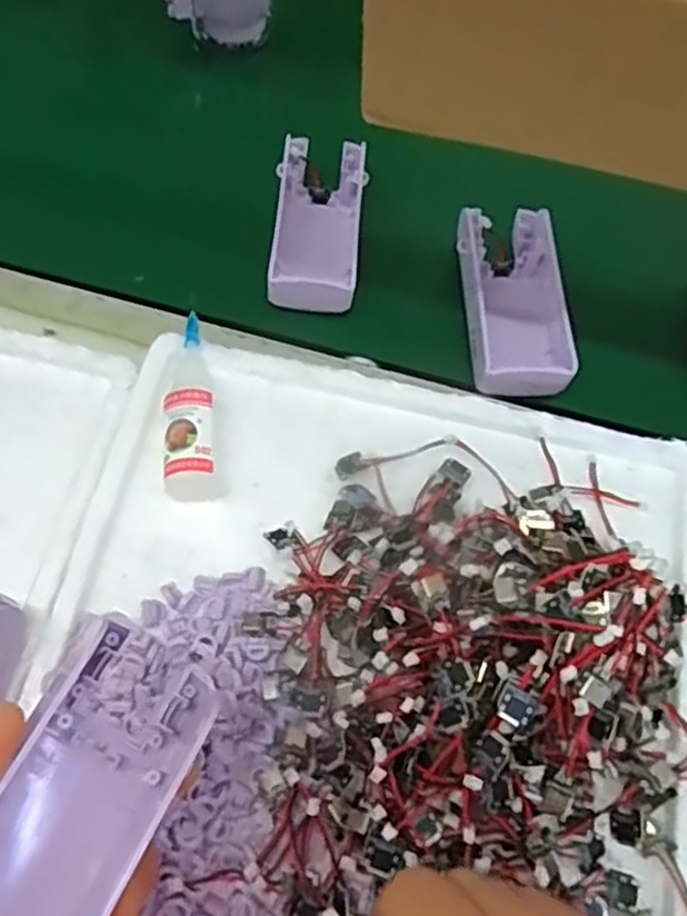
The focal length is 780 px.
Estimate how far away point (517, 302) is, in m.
0.389
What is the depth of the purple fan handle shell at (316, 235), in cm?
42.1
